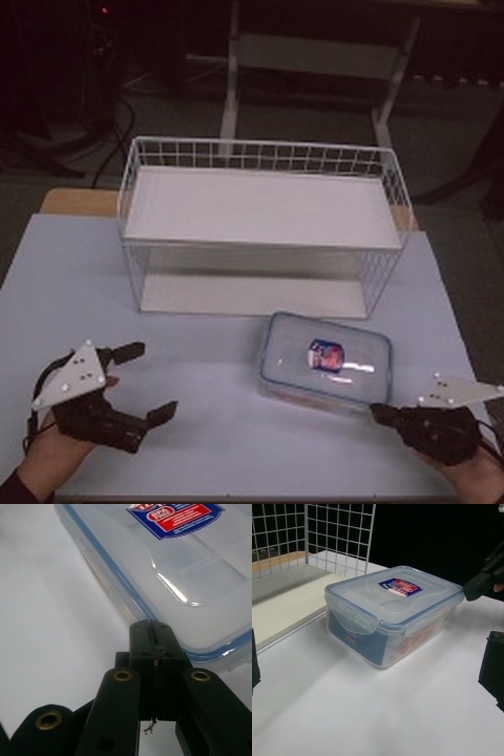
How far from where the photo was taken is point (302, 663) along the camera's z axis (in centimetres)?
26.3

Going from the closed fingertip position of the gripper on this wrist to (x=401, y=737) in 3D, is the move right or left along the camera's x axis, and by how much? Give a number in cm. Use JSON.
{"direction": "right", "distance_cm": 2.6}

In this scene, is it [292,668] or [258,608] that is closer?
[292,668]

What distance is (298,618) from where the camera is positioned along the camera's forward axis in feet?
1.04

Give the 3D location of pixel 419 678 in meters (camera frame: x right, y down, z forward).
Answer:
(0.048, 0.058, 0.278)

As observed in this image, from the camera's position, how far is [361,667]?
0.28 metres

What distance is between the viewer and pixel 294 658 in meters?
0.27

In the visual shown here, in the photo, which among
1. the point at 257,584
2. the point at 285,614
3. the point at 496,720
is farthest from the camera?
the point at 257,584

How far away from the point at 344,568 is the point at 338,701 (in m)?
0.38

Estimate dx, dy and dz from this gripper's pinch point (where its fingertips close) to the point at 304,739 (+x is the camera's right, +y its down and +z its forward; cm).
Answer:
(-5.7, 8.7, 7.4)

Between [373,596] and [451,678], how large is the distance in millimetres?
139

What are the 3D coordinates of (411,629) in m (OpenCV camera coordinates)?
(0.037, -0.001, 0.262)

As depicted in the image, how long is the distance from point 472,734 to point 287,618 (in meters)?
0.26

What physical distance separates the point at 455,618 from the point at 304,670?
0.28 m

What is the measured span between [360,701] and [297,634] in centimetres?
13.7

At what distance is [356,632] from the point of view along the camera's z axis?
0.28m

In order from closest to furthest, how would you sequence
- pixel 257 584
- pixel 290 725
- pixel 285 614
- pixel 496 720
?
pixel 290 725 → pixel 496 720 → pixel 285 614 → pixel 257 584

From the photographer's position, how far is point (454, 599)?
326 millimetres

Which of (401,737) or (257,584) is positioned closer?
(401,737)

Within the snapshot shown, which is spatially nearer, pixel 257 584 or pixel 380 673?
pixel 380 673

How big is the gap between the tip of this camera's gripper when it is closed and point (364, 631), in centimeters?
15.3

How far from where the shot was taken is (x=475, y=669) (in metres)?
0.31

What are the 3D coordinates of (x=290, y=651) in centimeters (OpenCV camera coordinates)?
(-11.1, 2.7, 27.6)

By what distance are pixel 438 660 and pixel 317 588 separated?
0.788ft

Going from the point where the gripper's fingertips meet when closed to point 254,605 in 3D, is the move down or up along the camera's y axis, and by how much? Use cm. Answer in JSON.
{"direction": "up", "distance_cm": 4.5}

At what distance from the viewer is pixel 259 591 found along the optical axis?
36.0 cm

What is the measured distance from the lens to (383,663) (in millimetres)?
272
